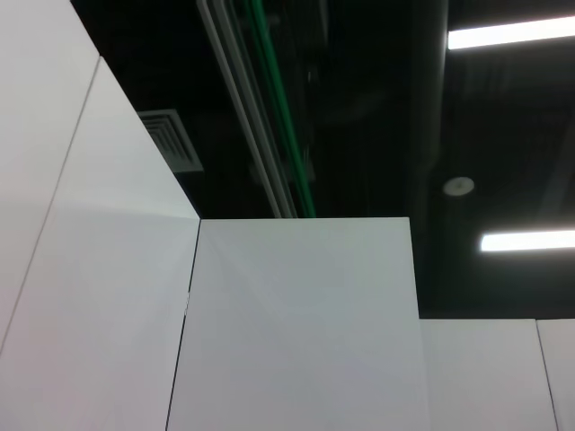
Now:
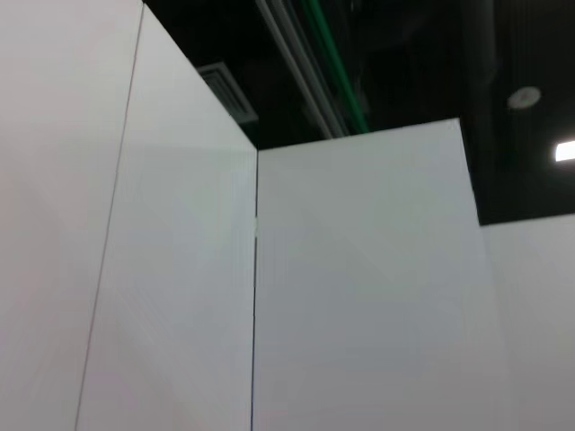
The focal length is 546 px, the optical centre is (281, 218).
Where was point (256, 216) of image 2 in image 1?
[189, 291]
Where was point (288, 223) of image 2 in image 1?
[223, 302]
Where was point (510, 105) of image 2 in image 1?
[445, 191]
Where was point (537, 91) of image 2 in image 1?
[472, 182]
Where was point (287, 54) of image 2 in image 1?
[241, 113]
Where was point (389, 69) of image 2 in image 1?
[337, 142]
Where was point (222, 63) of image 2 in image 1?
[174, 110]
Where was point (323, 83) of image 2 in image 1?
[273, 147]
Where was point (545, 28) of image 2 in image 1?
[485, 126]
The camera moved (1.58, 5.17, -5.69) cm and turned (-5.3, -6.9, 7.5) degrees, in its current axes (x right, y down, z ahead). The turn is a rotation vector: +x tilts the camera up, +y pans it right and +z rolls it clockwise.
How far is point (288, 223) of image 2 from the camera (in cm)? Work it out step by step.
In image 1: (223, 302)
Lens distortion: small
Corrected for the turn = (223, 302) rotated by (5.3, 6.9, -7.5) degrees = (297, 253)
Parallax in y = 253 - 223 = 30 px
Pixels from centre = 253 - 218 = 35 px
Depth = (focal length · move down - pixels from centre · move ahead) / parallax = (546 · 5.17 - 35 · (-5.69)) / 30 = (2822.82 - (-199.15)) / 30 = 3021.97 / 30 = 100.7 cm
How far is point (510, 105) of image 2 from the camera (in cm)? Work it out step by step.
In image 1: (445, 191)
Lens distortion: small
Corrected for the turn = (445, 191) rotated by (5.3, 6.9, -7.5) degrees = (513, 111)
Parallax in y = 111 - 105 = 6 px, too small to triangulate
Estimated depth ≈ 381.2 cm
